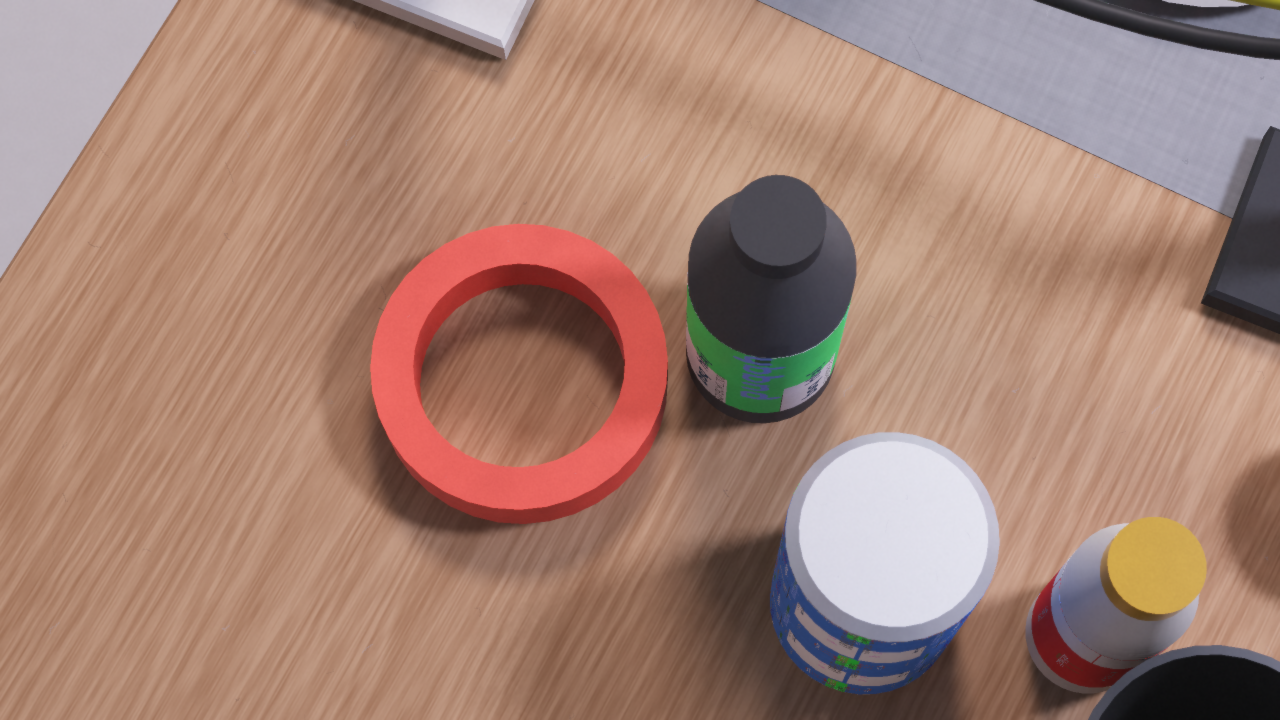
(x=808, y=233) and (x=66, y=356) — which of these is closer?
(x=808, y=233)

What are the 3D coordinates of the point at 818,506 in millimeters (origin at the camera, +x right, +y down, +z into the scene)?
(55, 45, 709)

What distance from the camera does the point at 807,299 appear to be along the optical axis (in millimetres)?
735

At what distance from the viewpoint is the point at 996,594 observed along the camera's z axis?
2.702 feet

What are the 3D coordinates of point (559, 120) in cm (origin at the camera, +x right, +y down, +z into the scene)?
(-3.1, -9.1, 87.7)

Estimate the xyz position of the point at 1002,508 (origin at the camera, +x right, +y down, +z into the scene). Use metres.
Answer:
(0.131, 0.054, 0.832)

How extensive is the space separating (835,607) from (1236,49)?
0.723 ft

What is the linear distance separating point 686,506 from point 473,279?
0.113m

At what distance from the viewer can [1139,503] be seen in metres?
0.832

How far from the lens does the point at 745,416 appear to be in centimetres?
83.6

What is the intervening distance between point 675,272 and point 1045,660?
0.197 metres

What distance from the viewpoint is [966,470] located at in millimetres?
713

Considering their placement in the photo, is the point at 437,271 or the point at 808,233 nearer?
the point at 808,233

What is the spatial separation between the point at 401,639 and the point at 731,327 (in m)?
0.176

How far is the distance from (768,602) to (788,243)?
16.7cm

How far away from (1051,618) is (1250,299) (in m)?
0.155

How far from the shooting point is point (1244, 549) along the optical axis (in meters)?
0.827

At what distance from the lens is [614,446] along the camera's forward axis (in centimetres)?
81.6

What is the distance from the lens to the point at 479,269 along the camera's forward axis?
2.740ft

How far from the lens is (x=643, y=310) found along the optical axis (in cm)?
83.0
